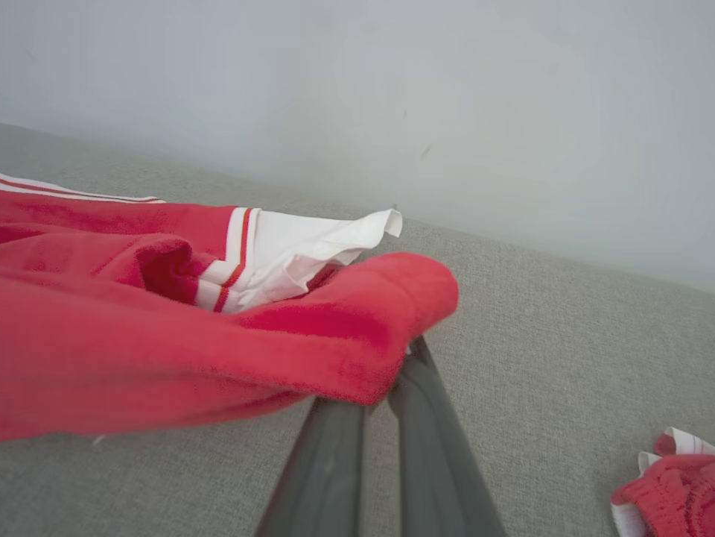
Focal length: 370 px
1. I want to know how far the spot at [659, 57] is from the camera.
Approximately 27.9 centimetres
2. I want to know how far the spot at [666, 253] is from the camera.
Approximately 38.7 centimetres
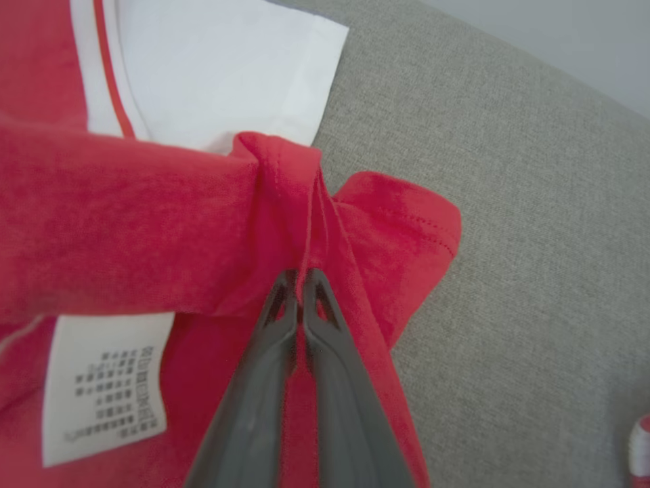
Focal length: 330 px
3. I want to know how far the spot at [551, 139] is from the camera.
Approximately 18.3 centimetres
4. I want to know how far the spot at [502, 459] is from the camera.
Approximately 12.0 centimetres
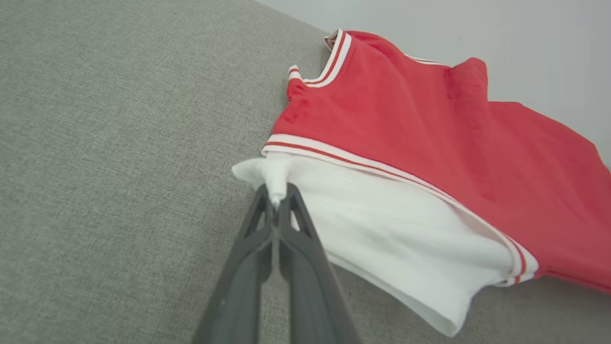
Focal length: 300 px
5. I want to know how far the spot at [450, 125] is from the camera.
Approximately 29.3 centimetres
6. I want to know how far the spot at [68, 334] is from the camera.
Approximately 11.2 centimetres
